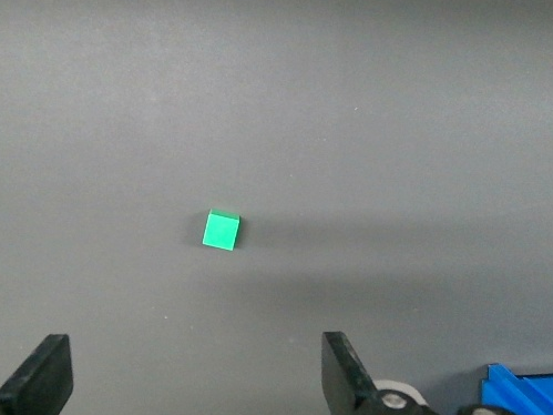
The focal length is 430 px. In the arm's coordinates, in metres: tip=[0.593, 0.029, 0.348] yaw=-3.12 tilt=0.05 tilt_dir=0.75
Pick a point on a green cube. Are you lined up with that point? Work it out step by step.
Green cube: at (222, 230)
Spot straight below the gripper: (228, 216)
Error right in the picture: about -0.007 m
Error up in the picture: about -0.016 m
Picture right, in the arm's axes = (cos(yaw), sin(yaw)) = (cos(-3.12), sin(-3.12)) = (-1.000, -0.022)
Picture up, in the arm's axes = (-sin(yaw), cos(yaw)) = (0.022, -1.000)
Move = error right * picture right + error up * picture up = -0.007 * (-1.000, -0.022) + (-0.016) * (0.022, -1.000) = (0.007, 0.016) m
Target = tip + move = (0.593, 0.029) + (0.007, 0.016) = (0.600, 0.045) m
Distance to move = sqrt(0.007^2 + 0.016^2) = 0.017 m
Lined up (within 0.02 m)? 0.017 < 0.02, so yes
